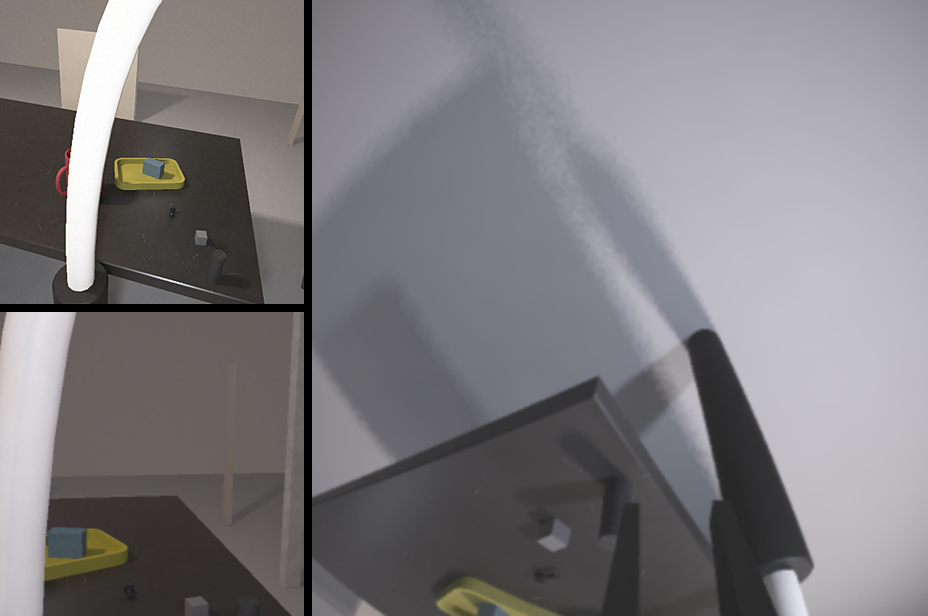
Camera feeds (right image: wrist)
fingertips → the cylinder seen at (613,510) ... 15.4 centimeters
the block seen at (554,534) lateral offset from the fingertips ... 9.1 centimeters left
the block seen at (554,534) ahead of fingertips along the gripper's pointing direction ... 11.5 centimeters
